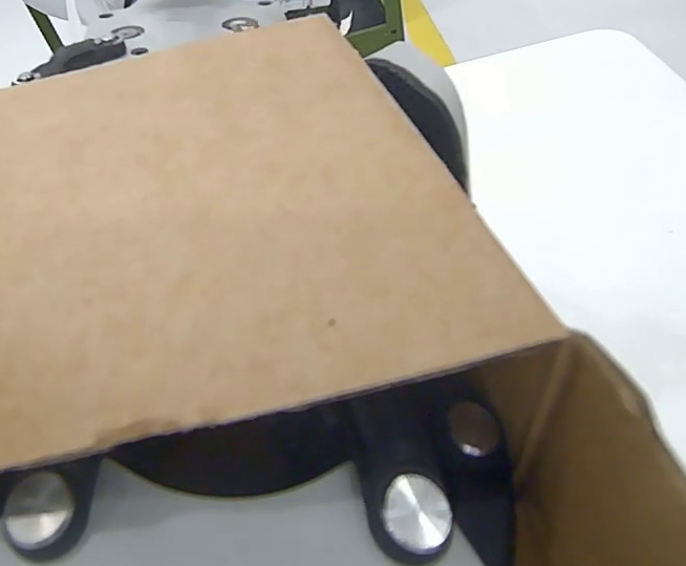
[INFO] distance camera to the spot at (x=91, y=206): 0.078 metres
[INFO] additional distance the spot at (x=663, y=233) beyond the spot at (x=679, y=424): 0.060 metres
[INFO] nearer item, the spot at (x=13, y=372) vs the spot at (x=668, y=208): The spot at (x=13, y=372)
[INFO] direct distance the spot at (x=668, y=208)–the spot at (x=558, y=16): 1.368 metres
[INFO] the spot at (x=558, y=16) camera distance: 1.444 metres
